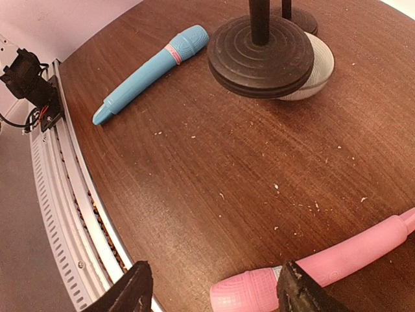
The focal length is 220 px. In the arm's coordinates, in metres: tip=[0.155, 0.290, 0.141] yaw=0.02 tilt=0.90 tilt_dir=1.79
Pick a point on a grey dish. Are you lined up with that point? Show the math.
Grey dish: at (319, 64)
Where the gripper would land if lowered vertically: (244, 263)
Offset right in the picture ≈ 0.111 m
Offset up in the picture ≈ 0.198 m
Picture right, in the arm's axes = (cos(yaw), sin(yaw)) = (cos(0.02), sin(0.02)) = (1.000, 0.020)
Picture up, in the arm's axes = (-sin(yaw), cos(yaw)) = (-0.020, 1.000)
Move = offset right × picture right + offset up × picture up = 0.111 × (1.000, 0.020) + 0.198 × (-0.020, 1.000) = (0.107, 0.200) m
Goal = tip + move = (0.155, 0.290) + (0.107, 0.200) = (0.262, 0.490) m
Distance to move = √(0.107² + 0.200²) = 0.227 m
Lined up (within 0.02 m)? 0.227 ≥ 0.02, so no
